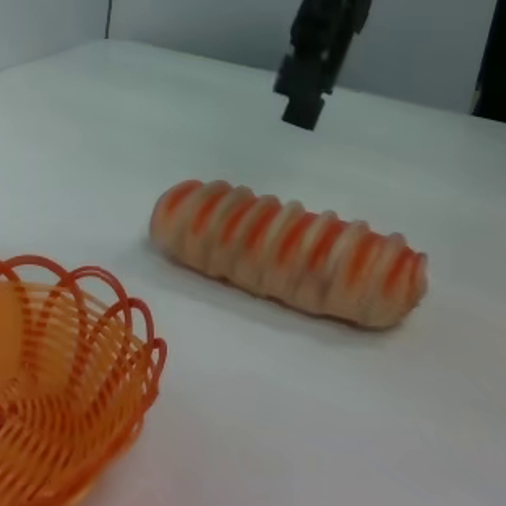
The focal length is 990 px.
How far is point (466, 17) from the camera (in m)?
0.95
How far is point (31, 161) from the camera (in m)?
0.67
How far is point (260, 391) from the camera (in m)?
0.44
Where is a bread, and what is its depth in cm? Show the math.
Position in the image: (320, 263)
Opposite edges: (155, 207), (422, 297)
Apparent size = sqrt((422 - 155)^2 + (297 - 207)^2) = 282 px
Real size ≈ 14.3 cm
Distance from the camera = focal length * real size / apparent size = 990 * 14.3 / 282 = 50.2 cm
